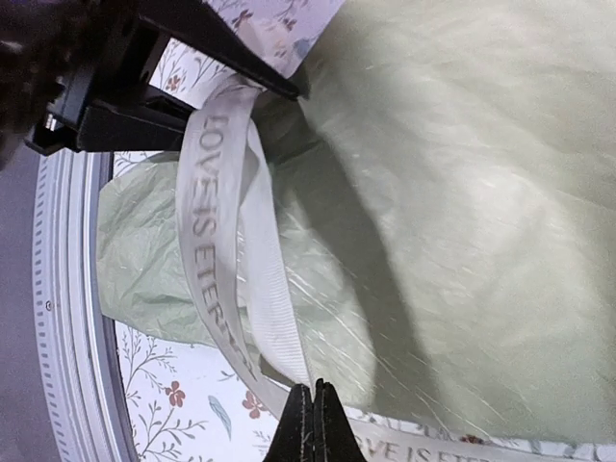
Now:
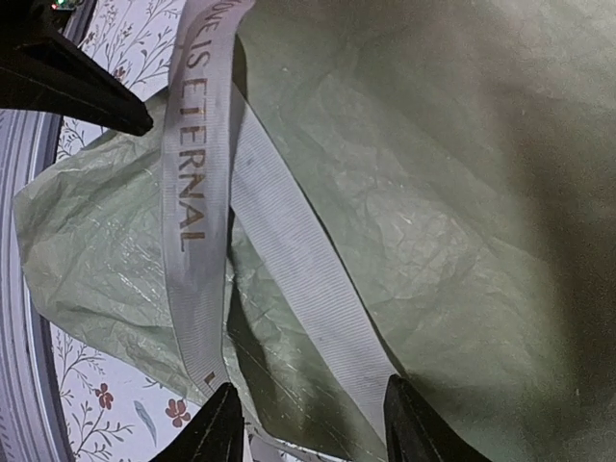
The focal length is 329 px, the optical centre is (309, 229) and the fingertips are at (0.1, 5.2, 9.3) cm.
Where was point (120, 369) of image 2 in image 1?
[194, 365]
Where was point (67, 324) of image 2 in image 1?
[140, 319]
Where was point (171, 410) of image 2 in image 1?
[249, 401]
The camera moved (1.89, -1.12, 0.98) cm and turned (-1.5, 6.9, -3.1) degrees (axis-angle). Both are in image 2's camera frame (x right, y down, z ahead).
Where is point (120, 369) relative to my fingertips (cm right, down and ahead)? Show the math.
Match in image 1: (194, 365)
Lens distortion: too large to triangulate
Estimated depth ≈ 17.1 cm
Right of the camera ≈ -11.9 cm
Down from the camera ≈ 8.8 cm
From the fingertips = (right, down, depth) - fingertips = (-11.9, 8.8, 17.1) - (0.1, 5.2, 9.3) = (-12.0, 3.6, 7.8) cm
Would the fingertips close on that exact spot? no
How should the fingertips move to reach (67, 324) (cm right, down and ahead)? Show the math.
Match in image 1: (140, 319)
Lens distortion: too large to triangulate
Estimated depth ≈ 15.5 cm
Right of the camera ≈ -14.6 cm
Down from the camera ≈ 5.8 cm
From the fingertips = (right, down, depth) - fingertips = (-14.6, 5.8, 15.5) - (0.1, 5.2, 9.3) = (-14.7, 0.6, 6.2) cm
Would the fingertips close on that exact spot? no
